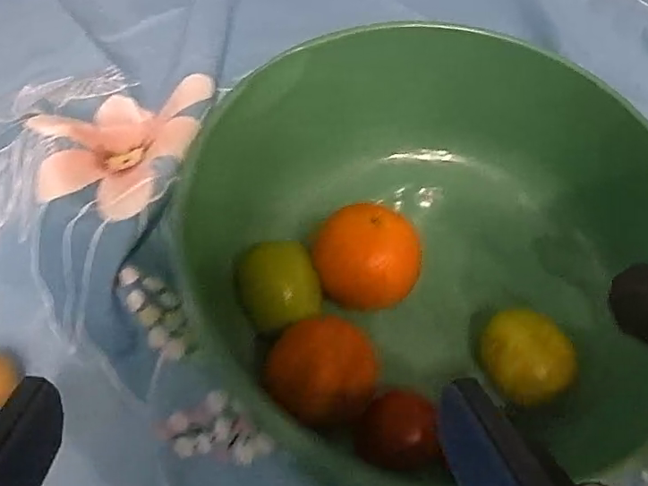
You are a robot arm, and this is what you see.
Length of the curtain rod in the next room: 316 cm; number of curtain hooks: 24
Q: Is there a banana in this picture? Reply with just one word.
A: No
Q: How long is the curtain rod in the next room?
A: 316 cm
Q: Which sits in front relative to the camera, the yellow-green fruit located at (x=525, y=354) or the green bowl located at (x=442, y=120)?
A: Looks like the yellow-green fruit.
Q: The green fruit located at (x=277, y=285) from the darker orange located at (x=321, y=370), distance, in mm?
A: Around 42 mm.
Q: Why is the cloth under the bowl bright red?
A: The cloth under the bowl is actually mostly light blue, not bright red.
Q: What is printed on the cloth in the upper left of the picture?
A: It is a peach-pink flower.
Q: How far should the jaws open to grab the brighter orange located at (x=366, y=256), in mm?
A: 44 mm
